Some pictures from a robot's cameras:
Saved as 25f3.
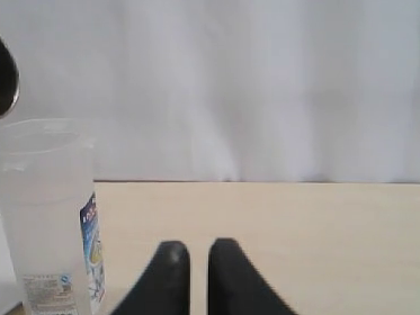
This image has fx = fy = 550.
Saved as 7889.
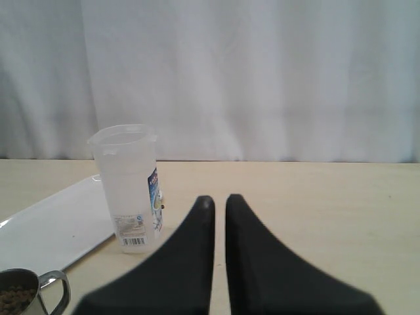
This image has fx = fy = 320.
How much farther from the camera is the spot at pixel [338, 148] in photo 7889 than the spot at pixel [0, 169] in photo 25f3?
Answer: 29.4 cm
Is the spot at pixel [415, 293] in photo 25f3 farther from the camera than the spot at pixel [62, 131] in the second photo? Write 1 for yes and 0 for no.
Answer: 0
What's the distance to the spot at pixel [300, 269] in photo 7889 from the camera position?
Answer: 6.8 cm
